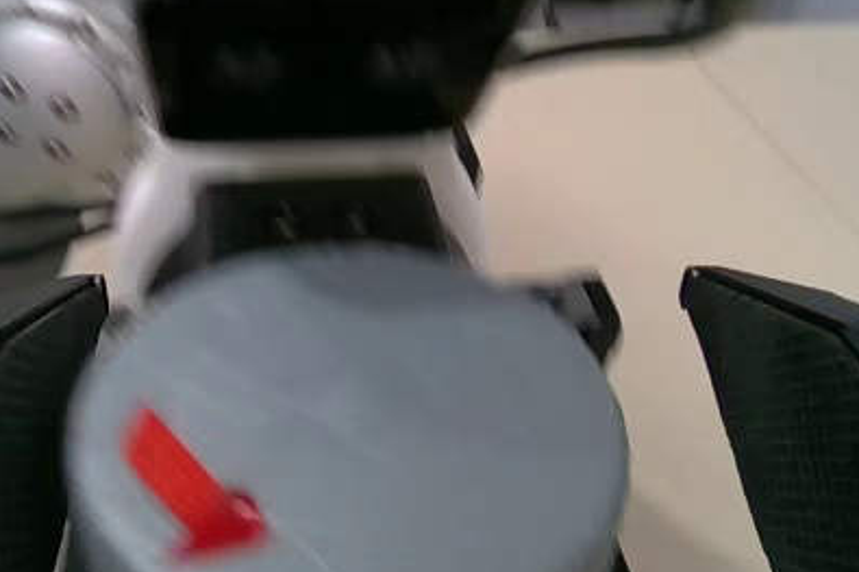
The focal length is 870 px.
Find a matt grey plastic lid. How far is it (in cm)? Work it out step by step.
Location: (416, 420)
Endpoints: (67, 463), (626, 488)
Apparent span = √((626 − 67)² + (488 − 463)²) = 560 px
Real span ≈ 4.4 cm
Distance from the camera = focal length × real span ÷ apparent span = 870 × 4.4 ÷ 560 = 6.8 cm
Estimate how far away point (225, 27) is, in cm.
8.6
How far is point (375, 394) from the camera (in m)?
0.072
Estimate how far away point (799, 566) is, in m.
0.079
